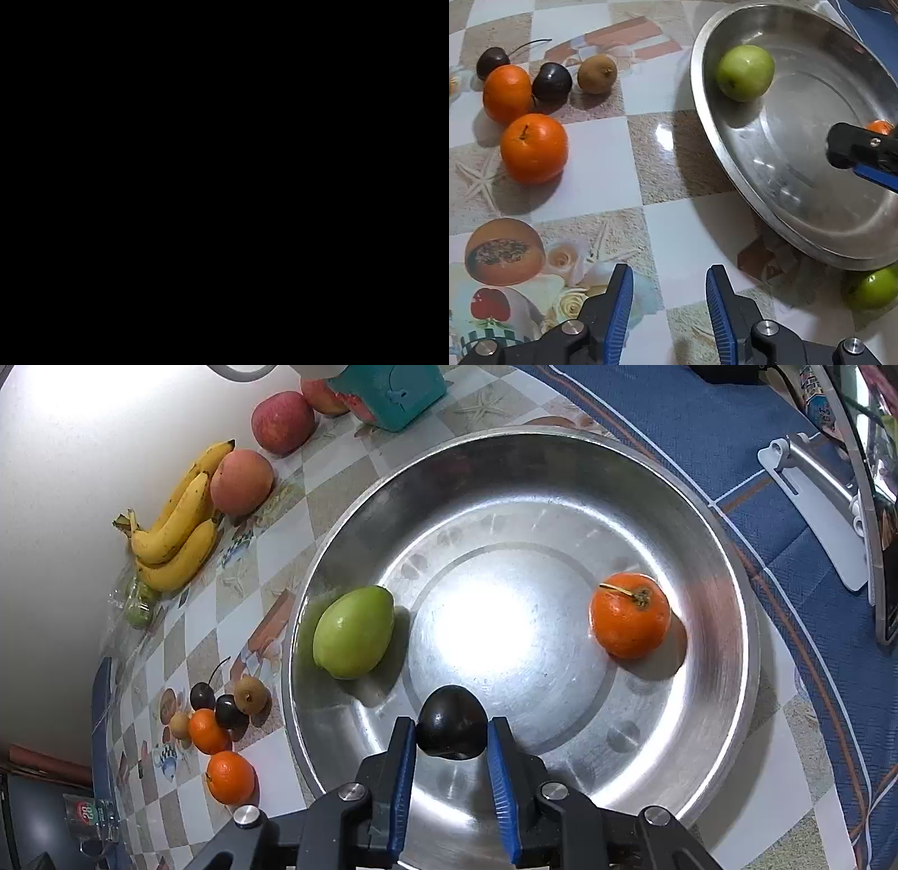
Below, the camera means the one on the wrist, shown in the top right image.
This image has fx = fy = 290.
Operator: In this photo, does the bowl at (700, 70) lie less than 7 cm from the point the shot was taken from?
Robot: No
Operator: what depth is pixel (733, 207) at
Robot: Pixel (733, 207) lies at roughly 18 cm from the camera.
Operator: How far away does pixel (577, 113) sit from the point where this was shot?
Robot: The depth at pixel (577, 113) is 18 cm.
